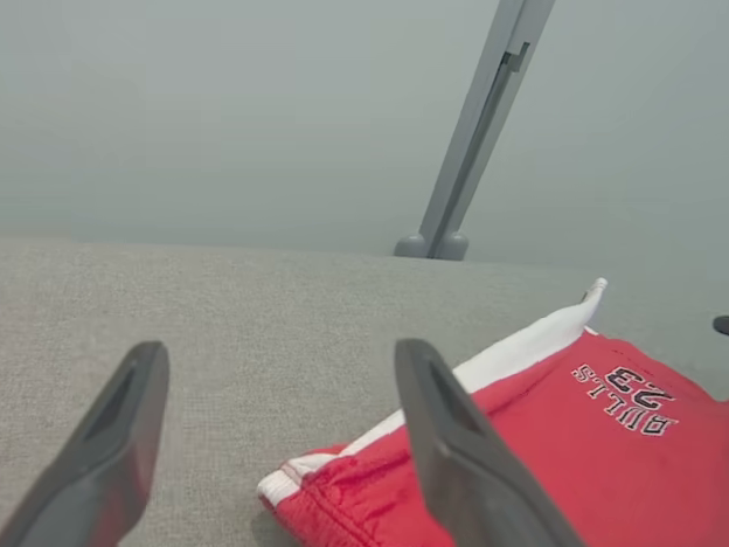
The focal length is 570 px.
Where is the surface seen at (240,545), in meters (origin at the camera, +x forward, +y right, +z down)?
(0.237, -0.054, 0.118)

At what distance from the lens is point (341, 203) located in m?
0.762

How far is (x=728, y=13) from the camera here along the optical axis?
761mm

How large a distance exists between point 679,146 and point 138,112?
0.727m

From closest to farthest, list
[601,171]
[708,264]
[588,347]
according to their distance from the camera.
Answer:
[588,347] → [601,171] → [708,264]

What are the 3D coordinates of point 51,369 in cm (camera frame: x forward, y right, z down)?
(29.0, -16.9, 5.2)

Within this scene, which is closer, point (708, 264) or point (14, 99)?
point (14, 99)

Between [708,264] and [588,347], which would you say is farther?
[708,264]

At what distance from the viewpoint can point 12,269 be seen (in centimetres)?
36.4

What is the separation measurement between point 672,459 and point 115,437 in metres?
0.280

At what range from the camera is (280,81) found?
651mm

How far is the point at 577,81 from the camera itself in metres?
0.764

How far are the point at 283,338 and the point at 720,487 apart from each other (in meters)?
0.238

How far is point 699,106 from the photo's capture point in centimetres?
83.0

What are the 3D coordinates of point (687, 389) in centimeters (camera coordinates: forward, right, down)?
(35.7, 19.1, 7.0)

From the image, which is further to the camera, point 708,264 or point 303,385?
point 708,264

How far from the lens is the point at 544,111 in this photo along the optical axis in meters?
0.778

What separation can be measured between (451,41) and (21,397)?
591 millimetres

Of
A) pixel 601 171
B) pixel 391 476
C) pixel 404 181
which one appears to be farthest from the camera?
pixel 601 171

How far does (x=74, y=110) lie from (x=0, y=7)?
11.6 centimetres

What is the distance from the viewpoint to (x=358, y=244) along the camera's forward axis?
0.805 metres

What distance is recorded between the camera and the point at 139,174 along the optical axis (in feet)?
2.175

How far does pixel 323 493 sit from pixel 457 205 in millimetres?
653
